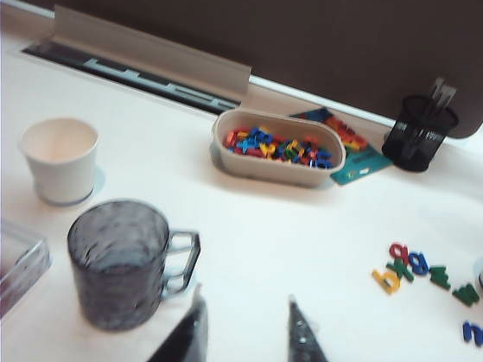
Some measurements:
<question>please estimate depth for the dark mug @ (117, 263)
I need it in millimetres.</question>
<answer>Approx. 392 millimetres.</answer>
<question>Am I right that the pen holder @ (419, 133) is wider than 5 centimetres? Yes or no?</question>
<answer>Yes.</answer>
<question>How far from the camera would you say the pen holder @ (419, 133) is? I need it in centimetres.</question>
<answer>Approx. 61.6 centimetres.</answer>
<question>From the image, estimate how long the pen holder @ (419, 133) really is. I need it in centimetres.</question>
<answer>Approx. 11.3 centimetres.</answer>
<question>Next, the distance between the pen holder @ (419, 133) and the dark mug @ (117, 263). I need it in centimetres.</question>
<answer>Approx. 46.1 centimetres.</answer>
